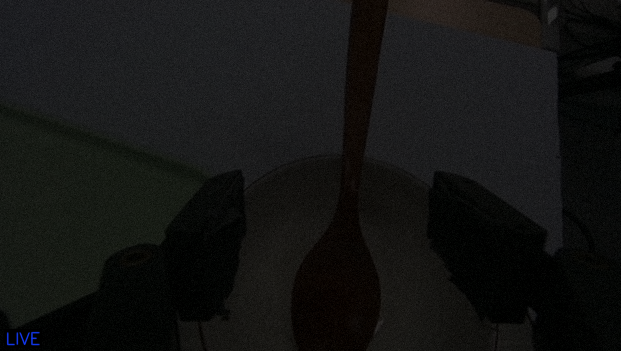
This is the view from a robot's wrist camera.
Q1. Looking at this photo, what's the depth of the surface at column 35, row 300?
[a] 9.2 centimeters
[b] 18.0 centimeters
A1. b

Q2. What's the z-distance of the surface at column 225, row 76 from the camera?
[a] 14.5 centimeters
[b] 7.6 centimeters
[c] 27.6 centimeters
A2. c

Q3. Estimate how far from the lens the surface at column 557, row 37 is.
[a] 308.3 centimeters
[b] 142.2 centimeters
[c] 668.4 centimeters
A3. b

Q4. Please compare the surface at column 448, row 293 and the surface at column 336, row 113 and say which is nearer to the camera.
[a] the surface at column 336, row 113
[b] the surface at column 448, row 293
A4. b

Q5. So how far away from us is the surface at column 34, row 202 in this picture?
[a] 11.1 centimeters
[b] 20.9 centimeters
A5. b

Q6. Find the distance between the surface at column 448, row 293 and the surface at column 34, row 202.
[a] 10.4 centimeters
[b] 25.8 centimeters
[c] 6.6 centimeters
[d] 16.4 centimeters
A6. b

